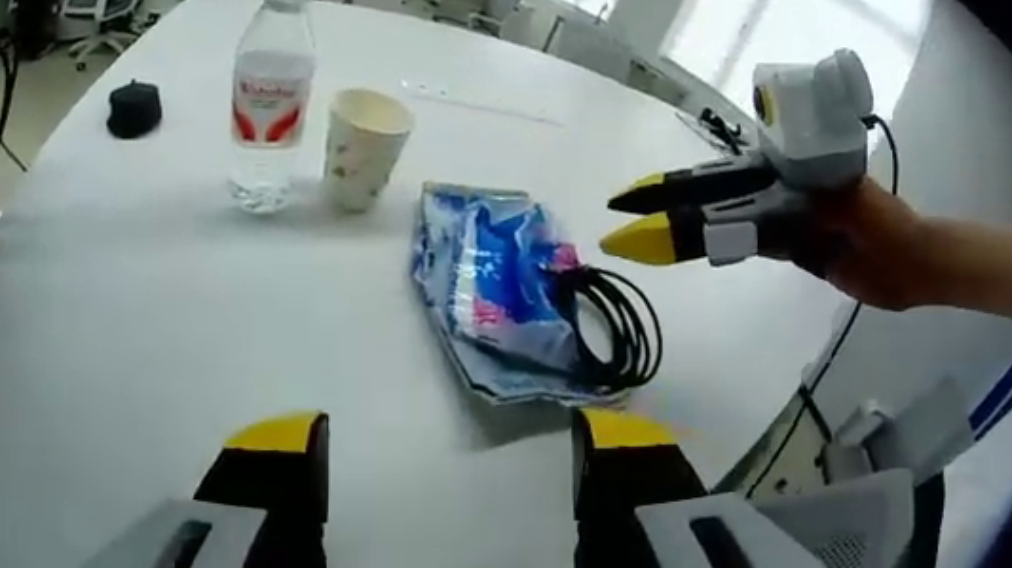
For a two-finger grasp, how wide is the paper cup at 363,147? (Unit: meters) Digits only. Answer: 0.054
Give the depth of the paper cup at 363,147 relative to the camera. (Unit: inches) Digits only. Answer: 10.9
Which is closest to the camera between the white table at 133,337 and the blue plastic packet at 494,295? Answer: white table
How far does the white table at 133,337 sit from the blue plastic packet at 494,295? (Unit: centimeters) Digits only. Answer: 23.8
